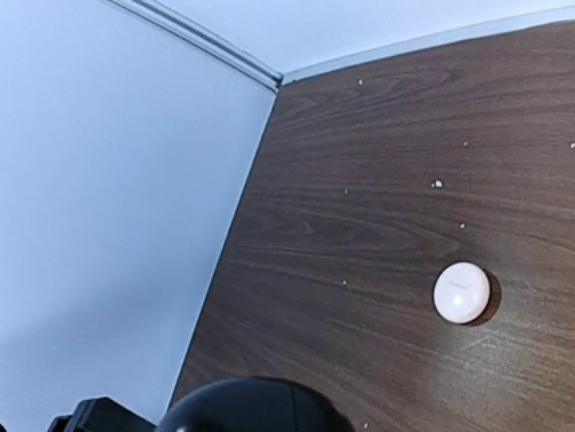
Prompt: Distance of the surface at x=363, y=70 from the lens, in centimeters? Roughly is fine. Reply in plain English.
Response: The depth of the surface at x=363, y=70 is 59 centimeters.

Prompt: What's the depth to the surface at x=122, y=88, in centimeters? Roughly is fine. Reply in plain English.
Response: The range from the camera to the surface at x=122, y=88 is 64 centimeters.

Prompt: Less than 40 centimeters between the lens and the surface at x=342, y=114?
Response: no

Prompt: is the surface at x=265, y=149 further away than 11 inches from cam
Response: yes

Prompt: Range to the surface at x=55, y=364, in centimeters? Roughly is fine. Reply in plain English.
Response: In camera coordinates, the surface at x=55, y=364 has a depth of 59 centimeters.

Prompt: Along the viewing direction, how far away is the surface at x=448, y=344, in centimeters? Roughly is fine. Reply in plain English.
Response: From the lens, the surface at x=448, y=344 is about 35 centimeters away.

